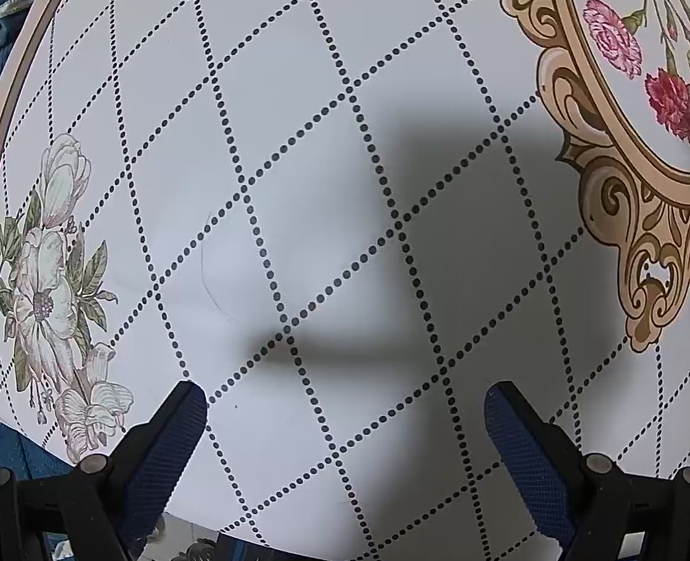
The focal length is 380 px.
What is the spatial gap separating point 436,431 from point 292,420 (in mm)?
66

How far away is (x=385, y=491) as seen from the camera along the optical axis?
164 mm

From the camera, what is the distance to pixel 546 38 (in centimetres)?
14.1

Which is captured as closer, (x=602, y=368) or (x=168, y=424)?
(x=168, y=424)

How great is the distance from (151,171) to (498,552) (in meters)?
0.277

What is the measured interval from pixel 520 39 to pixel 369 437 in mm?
204

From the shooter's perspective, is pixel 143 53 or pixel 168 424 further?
pixel 143 53

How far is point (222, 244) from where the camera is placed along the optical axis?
16.3cm

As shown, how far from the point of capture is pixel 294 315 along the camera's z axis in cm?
16.2

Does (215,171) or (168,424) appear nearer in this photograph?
(168,424)

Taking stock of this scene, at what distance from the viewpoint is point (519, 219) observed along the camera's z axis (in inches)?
5.92

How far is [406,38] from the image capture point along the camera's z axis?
0.148 metres

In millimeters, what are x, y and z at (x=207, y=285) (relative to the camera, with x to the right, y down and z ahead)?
(-62, 2, 165)

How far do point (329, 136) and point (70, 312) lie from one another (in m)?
0.172

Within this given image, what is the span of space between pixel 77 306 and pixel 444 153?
206mm

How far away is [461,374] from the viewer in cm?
15.7

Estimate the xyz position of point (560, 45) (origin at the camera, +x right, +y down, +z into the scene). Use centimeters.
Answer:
(10.9, -11.8, 14.0)

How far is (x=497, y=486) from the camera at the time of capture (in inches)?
6.25

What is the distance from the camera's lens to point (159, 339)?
16.9 cm

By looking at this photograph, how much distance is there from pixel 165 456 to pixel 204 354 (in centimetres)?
9.0

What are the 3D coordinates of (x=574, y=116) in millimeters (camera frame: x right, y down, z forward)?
(109, -78, 143)
